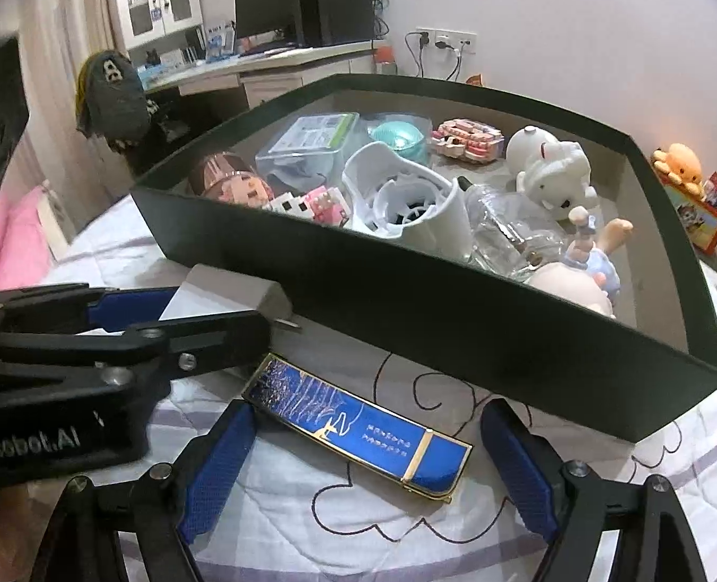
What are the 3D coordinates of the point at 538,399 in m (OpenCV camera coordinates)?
(0.065, 0.038, 0.100)

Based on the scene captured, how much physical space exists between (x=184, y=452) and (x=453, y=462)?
0.080 meters

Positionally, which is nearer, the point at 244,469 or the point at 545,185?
the point at 244,469

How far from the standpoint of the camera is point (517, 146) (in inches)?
7.16

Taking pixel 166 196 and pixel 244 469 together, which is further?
pixel 166 196

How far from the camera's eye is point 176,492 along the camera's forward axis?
0.196 ft

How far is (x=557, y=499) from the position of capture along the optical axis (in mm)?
55

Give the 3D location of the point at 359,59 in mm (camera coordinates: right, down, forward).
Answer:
(-1, -888, 1023)

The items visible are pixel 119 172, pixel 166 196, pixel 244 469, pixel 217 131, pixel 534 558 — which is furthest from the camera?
pixel 119 172

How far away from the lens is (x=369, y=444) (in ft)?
0.306

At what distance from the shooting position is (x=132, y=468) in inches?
3.76

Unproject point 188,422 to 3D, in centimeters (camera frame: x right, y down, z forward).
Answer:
(-6.9, 5.1, 11.1)

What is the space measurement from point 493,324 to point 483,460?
0.161ft

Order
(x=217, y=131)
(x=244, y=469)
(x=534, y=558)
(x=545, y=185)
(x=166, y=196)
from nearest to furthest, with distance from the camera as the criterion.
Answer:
(x=534, y=558) → (x=244, y=469) → (x=166, y=196) → (x=545, y=185) → (x=217, y=131)

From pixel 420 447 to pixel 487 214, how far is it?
0.109 metres

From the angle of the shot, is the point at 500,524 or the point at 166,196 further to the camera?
the point at 166,196

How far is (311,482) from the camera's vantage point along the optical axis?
0.095 metres

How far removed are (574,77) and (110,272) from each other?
1.323 metres

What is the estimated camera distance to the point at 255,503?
0.090 metres

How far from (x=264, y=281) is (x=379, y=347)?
2.12 inches

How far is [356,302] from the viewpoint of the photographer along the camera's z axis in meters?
0.114

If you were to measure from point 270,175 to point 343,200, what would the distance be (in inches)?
3.14

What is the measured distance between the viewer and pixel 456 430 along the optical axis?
0.342 feet
